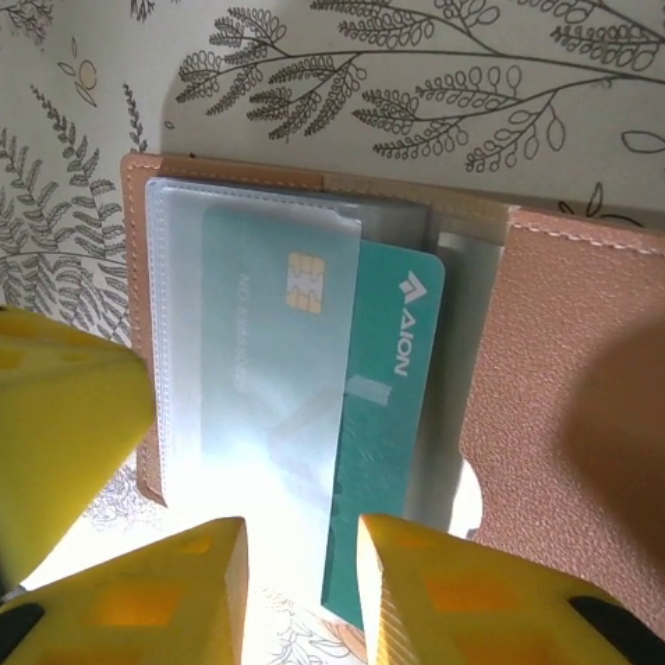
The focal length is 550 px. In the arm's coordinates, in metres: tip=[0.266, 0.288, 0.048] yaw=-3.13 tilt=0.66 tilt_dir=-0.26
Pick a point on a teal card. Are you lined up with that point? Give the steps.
Teal card: at (384, 460)
Spot straight below the gripper: (363, 488)
Error right in the image ≈ 0.004 m
Error up in the image ≈ 0.007 m
Image right, in the arm's axes = (cos(yaw), sin(yaw)) = (cos(-3.13), sin(-3.13)) = (-1.000, -0.012)
Image up, in the arm's axes = (-sin(yaw), cos(yaw)) = (0.012, -1.000)
Move = error right × image right + error up × image up = 0.004 × (-1.000, -0.012) + 0.007 × (0.012, -1.000) = (-0.004, -0.007) m
Goal = tip + move = (0.266, 0.288) + (-0.004, -0.007) = (0.262, 0.281) m
Distance to move = √((-0.004)² + (-0.007)²) = 0.008 m
Lined up (within 0.02 m)? 0.008 < 0.02, so yes
